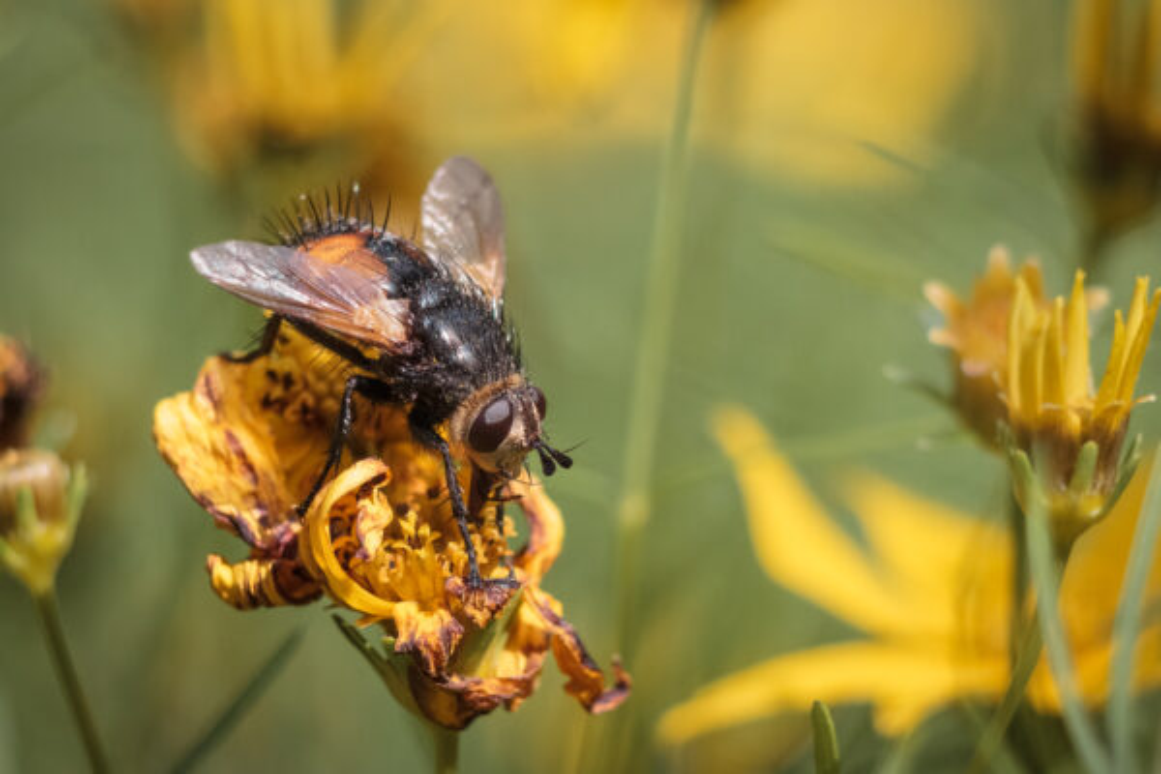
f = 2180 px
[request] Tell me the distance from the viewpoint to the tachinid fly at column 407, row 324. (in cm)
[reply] 7.5 cm.
